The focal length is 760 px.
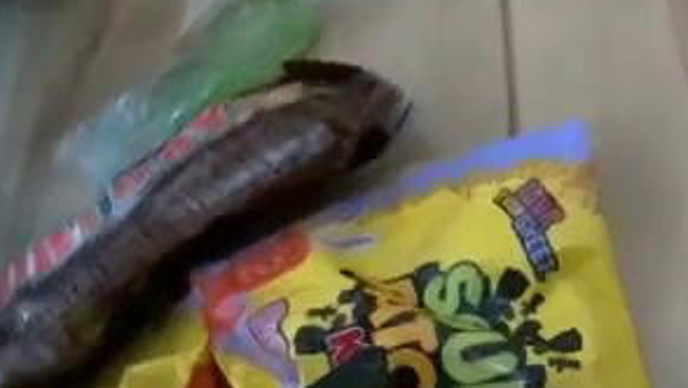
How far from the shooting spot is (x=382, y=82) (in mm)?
150

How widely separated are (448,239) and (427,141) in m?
0.03

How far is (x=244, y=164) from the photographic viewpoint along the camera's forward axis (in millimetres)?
141

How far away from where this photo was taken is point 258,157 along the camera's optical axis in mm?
141

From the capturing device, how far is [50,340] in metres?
0.14

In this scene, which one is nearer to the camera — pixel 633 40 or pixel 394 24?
pixel 633 40

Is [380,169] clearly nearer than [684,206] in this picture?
No

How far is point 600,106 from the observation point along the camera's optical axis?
13.6 centimetres

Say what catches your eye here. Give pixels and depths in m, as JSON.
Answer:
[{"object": "brown bar", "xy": [164, 227], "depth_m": 0.141}]

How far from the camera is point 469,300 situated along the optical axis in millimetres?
114

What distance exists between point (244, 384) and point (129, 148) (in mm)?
82

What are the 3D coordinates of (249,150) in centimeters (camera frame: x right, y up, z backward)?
(-1.6, 0.7, -14.2)

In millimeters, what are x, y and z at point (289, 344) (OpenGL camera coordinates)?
(-8, -24, -124)

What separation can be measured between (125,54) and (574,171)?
0.14 metres

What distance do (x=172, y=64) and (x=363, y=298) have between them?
4.06 inches

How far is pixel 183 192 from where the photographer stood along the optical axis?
14.3cm

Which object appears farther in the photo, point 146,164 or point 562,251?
point 146,164

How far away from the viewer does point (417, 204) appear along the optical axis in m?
0.13
